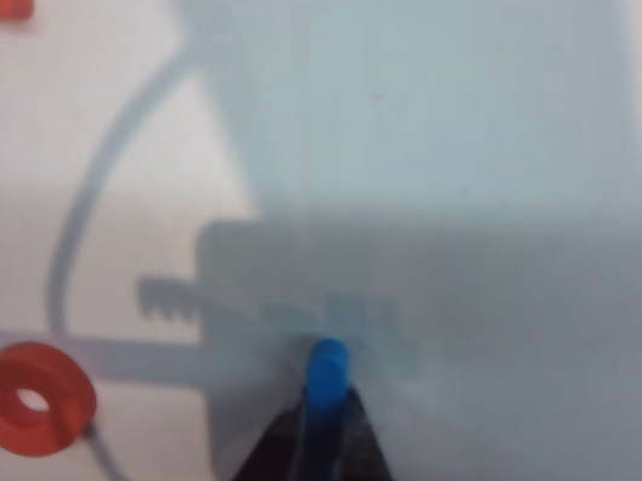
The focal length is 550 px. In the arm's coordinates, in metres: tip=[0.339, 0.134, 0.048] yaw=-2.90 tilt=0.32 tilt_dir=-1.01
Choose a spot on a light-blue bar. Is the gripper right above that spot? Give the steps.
Light-blue bar: pixel (325, 374)
Spot straight below the gripper: (337, 360)
Gap right in the image: about 0.000 m
Gap up in the image: about 0.004 m
Image right, in the arm's axes = (cos(yaw), sin(yaw)) = (cos(-2.90), sin(-2.90)) = (-0.971, -0.239)
Image up, in the arm's axes = (-sin(yaw), cos(yaw)) = (0.239, -0.971)
Move = gap right * image right + gap up * image up = 0.000 * (-0.971, -0.239) + 0.004 * (0.239, -0.971) = (0.001, -0.004) m
New position = tip + move = (0.339, 0.134) + (0.001, -0.004) = (0.340, 0.130) m
Distance to move = sqrt(0.001^2 + (-0.004)^2) = 0.004 m
Lined up (within 0.02 m)? 0.004 < 0.02, so yes
